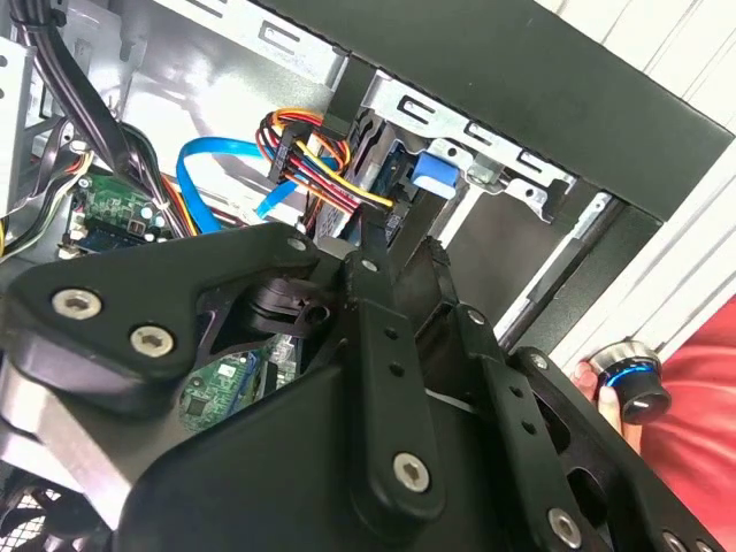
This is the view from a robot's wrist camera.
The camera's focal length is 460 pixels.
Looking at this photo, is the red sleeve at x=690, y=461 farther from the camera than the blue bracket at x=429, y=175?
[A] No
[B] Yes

[B]

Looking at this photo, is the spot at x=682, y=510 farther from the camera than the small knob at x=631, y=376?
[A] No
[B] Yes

[A]

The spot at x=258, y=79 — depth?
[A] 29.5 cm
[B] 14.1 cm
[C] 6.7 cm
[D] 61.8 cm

[A]

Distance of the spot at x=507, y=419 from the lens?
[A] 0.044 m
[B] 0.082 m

[B]

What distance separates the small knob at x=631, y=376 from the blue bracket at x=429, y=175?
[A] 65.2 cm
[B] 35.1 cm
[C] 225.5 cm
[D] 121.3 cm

[B]

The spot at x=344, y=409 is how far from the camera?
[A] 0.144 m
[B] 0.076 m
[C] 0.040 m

[B]

